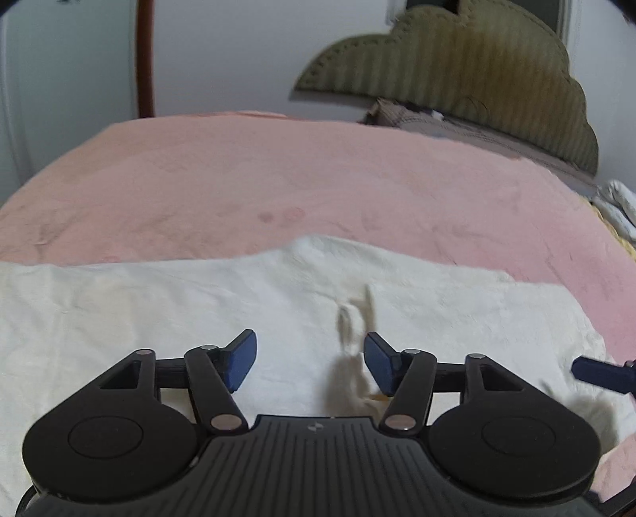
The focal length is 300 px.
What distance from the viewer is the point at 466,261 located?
11.61 inches

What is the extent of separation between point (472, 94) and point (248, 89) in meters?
1.08

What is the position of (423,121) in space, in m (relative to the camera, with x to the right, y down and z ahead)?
(0.411, -0.556, 0.987)

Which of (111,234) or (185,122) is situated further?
(185,122)

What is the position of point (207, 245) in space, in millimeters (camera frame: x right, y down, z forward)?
(-100, -17, 253)

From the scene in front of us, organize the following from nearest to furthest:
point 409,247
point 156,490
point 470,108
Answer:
1. point 156,490
2. point 409,247
3. point 470,108

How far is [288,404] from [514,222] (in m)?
0.43

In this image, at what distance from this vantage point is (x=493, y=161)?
0.59 m

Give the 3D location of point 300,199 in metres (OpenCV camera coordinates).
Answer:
(-0.021, -0.077, 0.337)

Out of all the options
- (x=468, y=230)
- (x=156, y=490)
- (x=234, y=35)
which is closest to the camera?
(x=156, y=490)

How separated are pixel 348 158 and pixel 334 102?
3.179 feet

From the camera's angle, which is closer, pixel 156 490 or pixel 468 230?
pixel 156 490

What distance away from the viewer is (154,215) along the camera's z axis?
268mm

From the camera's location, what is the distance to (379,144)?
1.722 ft

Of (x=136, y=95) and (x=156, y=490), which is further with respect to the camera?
(x=136, y=95)

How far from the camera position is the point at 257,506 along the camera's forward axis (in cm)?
3.7

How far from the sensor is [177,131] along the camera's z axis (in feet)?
1.51

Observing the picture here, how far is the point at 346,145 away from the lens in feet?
1.61

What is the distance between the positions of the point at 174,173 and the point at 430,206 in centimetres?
34.6

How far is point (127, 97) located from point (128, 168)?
3.560 feet

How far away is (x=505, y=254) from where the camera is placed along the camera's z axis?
314 mm

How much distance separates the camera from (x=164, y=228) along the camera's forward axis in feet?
0.85

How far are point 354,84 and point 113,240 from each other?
1.26 m
